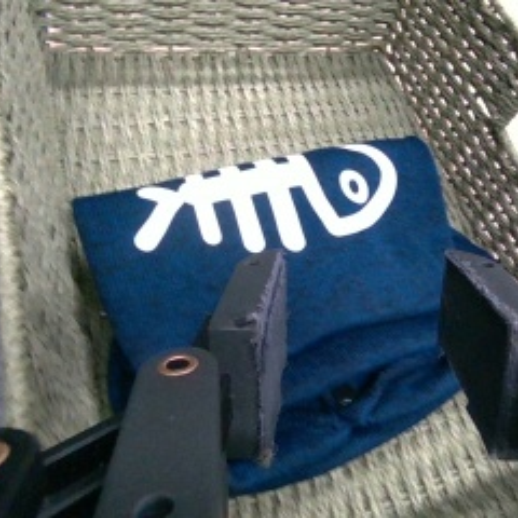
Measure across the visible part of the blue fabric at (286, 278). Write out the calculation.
True size ≈ 15.6 cm
Opposite edges: (263, 163), (325, 471)
Apparent size = √((325 − 263)² + (471 − 163)²) = 314 px
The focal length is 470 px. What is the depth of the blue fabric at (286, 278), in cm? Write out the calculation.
Depth = focal length × true size / apparent size = 470 × 15.6 / 314 = 23.4 cm
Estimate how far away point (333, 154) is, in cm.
27.1
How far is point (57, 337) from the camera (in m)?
0.16
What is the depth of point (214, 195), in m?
0.23
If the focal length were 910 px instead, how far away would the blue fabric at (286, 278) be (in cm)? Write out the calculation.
Depth = focal length × true size / apparent size = 910 × 15.6 / 314 = 45.2 cm
